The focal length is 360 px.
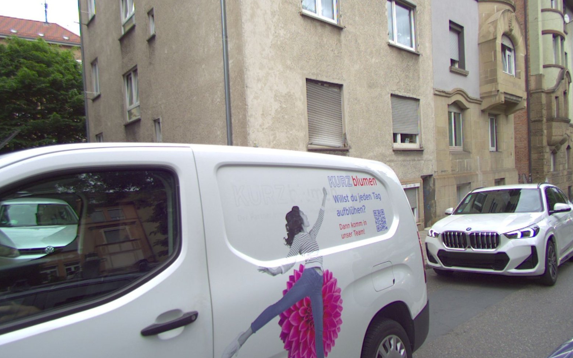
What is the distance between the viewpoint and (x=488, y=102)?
650 inches

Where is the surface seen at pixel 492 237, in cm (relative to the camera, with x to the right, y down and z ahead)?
(318, 88, 588)

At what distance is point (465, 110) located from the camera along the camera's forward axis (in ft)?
52.2

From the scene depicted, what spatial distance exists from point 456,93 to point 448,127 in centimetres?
153

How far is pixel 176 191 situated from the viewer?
1659 mm

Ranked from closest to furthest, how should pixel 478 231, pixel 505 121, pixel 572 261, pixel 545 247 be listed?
pixel 545 247, pixel 478 231, pixel 572 261, pixel 505 121

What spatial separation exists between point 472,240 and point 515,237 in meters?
0.58

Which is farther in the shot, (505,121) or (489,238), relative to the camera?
(505,121)

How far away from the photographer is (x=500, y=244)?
5.80 metres

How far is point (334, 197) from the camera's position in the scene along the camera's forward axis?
240 cm

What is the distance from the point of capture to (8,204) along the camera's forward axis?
1201 mm

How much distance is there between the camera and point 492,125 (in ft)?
59.7

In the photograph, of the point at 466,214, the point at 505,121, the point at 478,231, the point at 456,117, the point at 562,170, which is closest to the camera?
the point at 478,231

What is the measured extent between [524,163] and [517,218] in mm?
21189

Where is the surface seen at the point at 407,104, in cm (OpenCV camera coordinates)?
(402, -239, 1253)

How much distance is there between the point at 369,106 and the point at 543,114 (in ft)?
58.8

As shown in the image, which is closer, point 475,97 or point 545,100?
point 475,97

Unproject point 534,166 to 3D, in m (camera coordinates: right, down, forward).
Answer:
(15.13, -0.73, 23.49)

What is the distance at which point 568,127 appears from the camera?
23797 millimetres

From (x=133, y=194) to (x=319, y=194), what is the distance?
106cm

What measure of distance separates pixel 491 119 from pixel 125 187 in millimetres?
18898

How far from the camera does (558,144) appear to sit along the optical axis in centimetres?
2490

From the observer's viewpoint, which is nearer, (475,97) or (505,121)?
(475,97)
